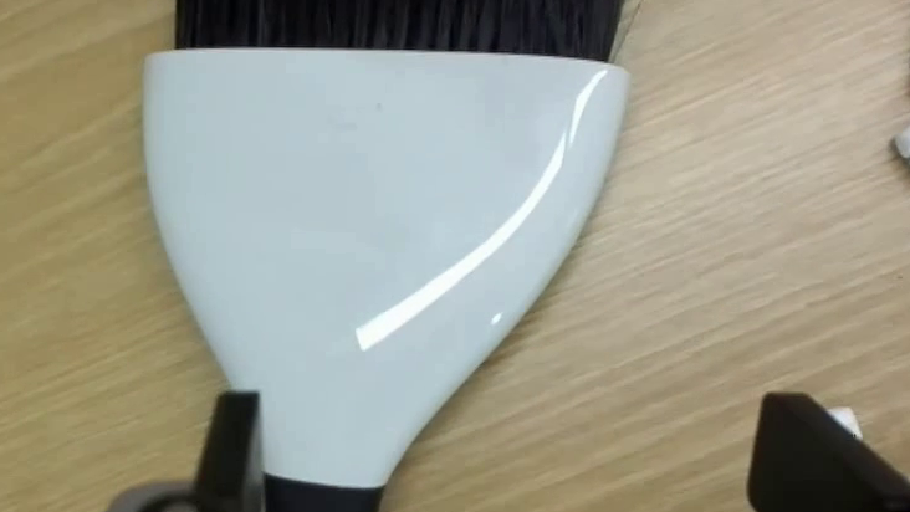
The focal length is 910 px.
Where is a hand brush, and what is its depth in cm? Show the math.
Location: (383, 93)
Opposite edges: (149, 186), (580, 230)
Size in pixels = sqrt((580 - 149)^2 + (230 - 186)^2) = 433 px
Physical size ≈ 12.7 cm
Distance = focal length * physical size / size in pixels = 910 * 12.7 / 433 = 26.7 cm
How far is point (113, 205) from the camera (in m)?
0.313
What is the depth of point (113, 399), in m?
0.308
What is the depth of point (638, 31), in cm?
27.3
